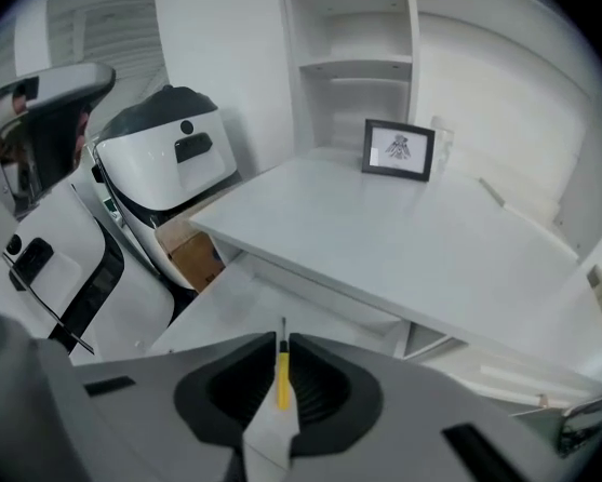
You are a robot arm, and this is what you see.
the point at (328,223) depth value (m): 0.202
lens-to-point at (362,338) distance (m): 0.265
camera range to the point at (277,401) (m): 0.197
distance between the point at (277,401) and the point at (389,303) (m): 0.253
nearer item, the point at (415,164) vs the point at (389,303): point at (389,303)
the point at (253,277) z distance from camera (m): 0.371
